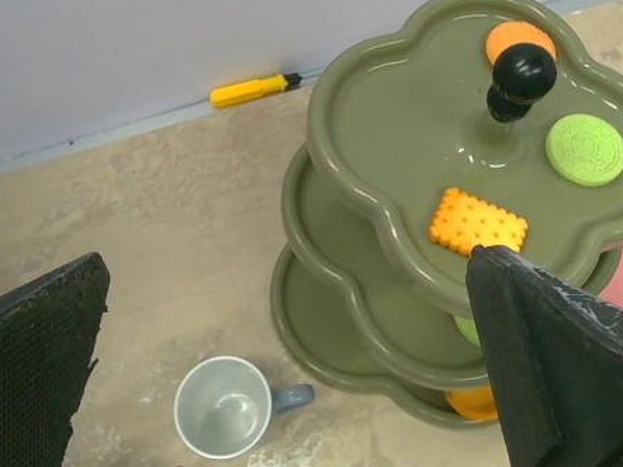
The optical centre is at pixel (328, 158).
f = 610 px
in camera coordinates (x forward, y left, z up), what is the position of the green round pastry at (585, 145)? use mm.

(338, -144, 7)

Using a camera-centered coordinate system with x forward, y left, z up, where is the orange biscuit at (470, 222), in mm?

(313, -74, -34)

